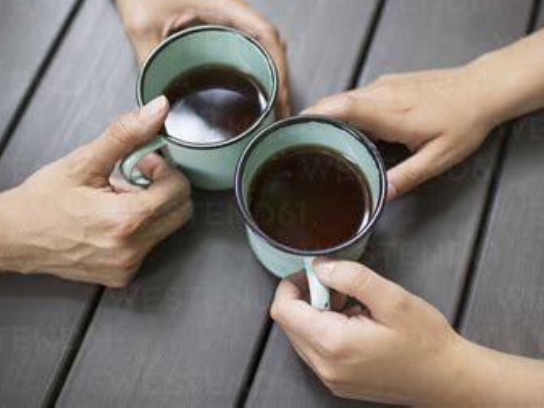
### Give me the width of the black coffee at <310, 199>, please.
7.3 centimeters

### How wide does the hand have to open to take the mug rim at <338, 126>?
8.4 centimeters

